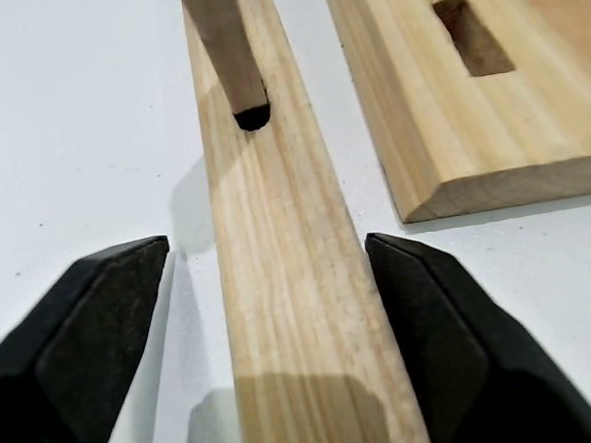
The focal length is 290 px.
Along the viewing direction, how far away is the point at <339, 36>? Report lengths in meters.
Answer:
0.149 meters
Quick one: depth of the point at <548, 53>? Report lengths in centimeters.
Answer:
10.3 centimeters
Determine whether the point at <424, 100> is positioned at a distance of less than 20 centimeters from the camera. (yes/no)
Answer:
yes
